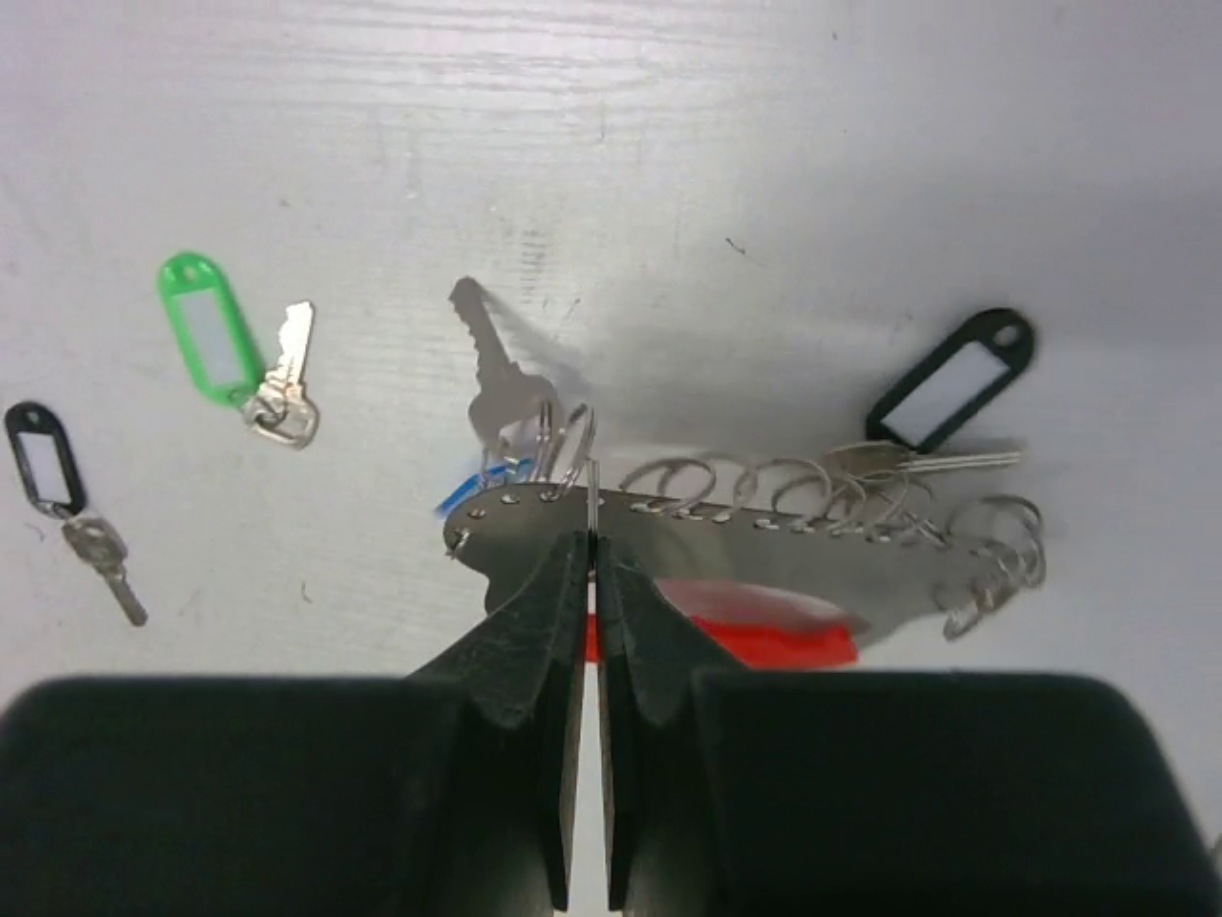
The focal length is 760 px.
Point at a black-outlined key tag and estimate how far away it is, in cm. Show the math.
Pixel: (986, 354)
Edges: (887, 441), (1026, 319)
Span in the image = √((1026 − 887)² + (441 − 319)²) = 185 px
Physical span ≈ 4.6 cm
Depth = focal length × physical span / span in the image = 760 × 4.6 / 185 = 18.9 cm
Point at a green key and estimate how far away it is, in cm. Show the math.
Pixel: (218, 348)
Edges: (177, 254), (241, 403)
Span in the image = √((241 − 177)² + (403 − 254)²) = 162 px
Physical span ≈ 4.9 cm
Depth = focal length × physical span / span in the image = 760 × 4.9 / 162 = 23.0 cm
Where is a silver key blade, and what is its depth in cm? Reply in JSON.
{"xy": [298, 316], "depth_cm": 23.0}
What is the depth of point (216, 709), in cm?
3.2
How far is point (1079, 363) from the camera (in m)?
0.188
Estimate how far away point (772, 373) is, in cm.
20.6
